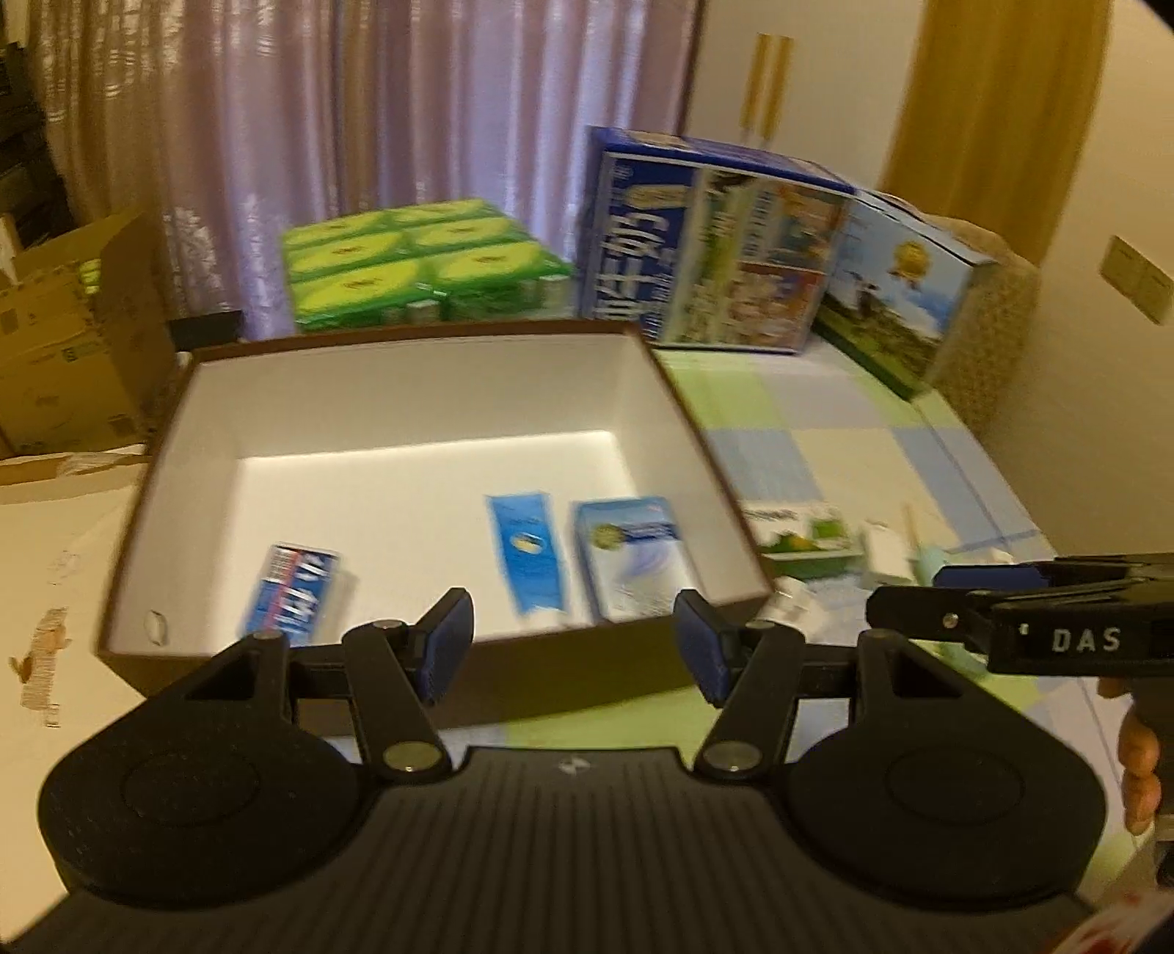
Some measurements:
To move the blue-and-red case seen at (296, 591) away from the middle of the image, do I slide it left or right? Answer: left
If the goal is to get the blue-and-red case seen at (296, 591) farther from the photo's vertical midline, should I tap its left or right side? Answer: right
